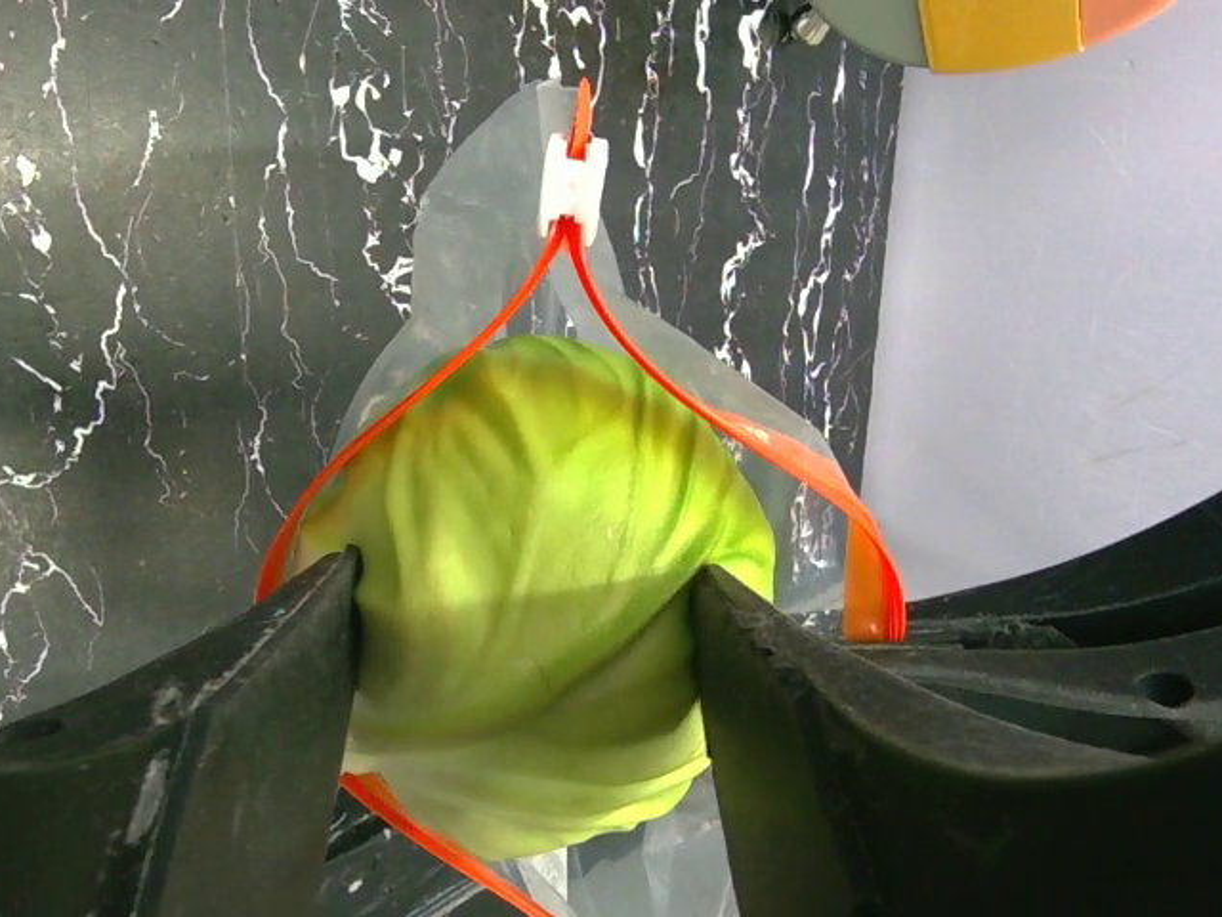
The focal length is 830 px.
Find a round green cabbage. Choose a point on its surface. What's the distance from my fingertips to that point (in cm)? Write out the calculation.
Where the fingertips would meet: at (526, 571), depth: about 14.9 cm
Round green cabbage: at (548, 495), depth: about 13.3 cm
Ahead = object depth - fingertip depth = 13.3 - 14.9 = -1.6 cm
Right of the fingertips: about 0.4 cm
Down from the fingertips: about -1.4 cm
Straight-line distance = sqrt(ahead^2 + right^2 + down^2) = sqrt((-1.6)^2 + 0.4^2 + (-1.4)^2) = 2.2 cm
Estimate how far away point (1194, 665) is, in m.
0.159
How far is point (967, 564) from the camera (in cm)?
75.6
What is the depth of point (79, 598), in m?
0.301
